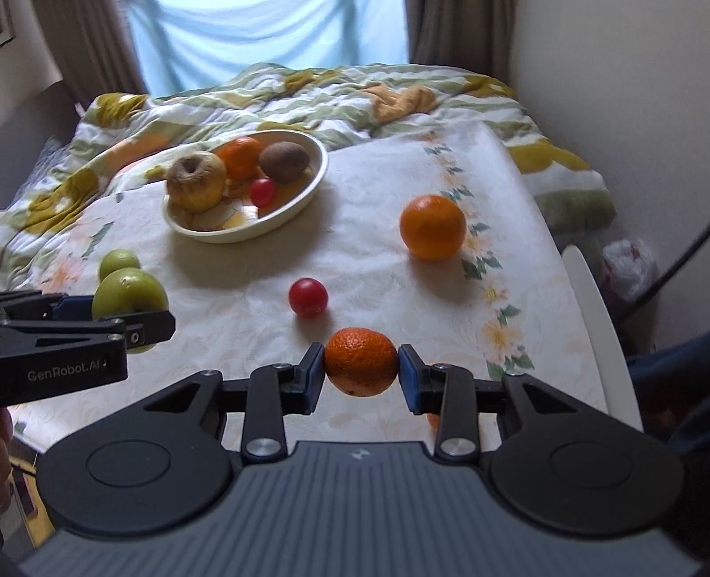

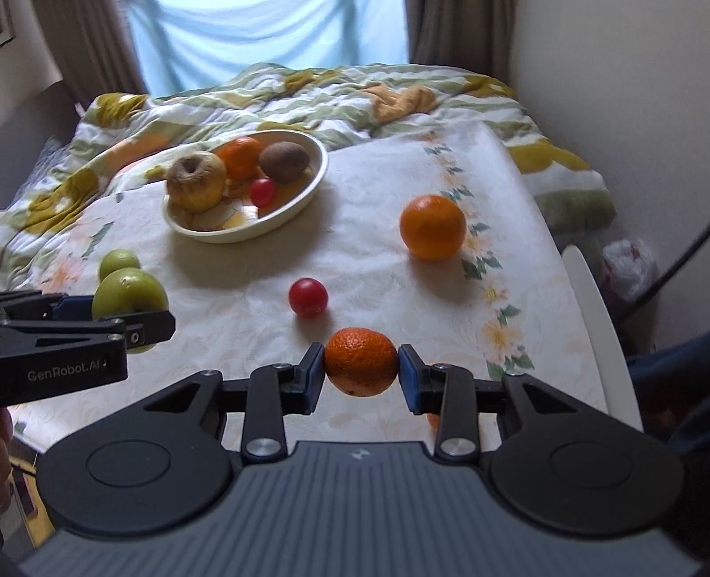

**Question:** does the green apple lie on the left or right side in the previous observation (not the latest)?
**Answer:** Left

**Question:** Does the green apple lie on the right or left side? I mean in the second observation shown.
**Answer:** Left

